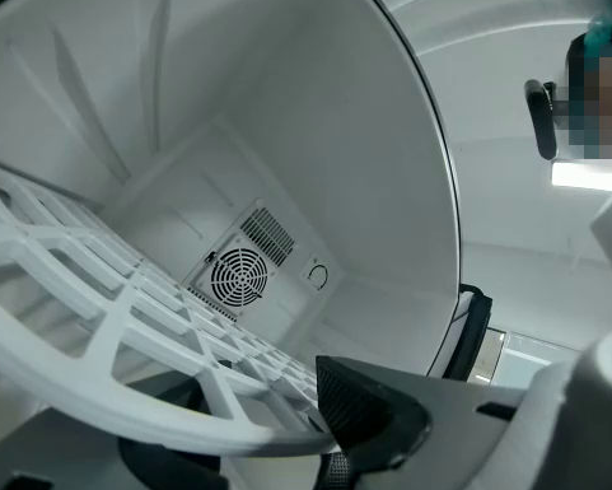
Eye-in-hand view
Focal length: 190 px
Point to a round fan vent, then give the depth in millimeters. If it isn't there, say missing.
Answer:
x=238, y=273, 233 mm
Could you work out the distance between the spot at pixel x=112, y=147 and the spot at pixel x=355, y=247? I need it in millimeters.
Answer:
295
What depth does the camera see the spot at pixel x=265, y=242 at? I need it in millimeters.
Answer:
266
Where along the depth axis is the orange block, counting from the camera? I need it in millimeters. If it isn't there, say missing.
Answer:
missing
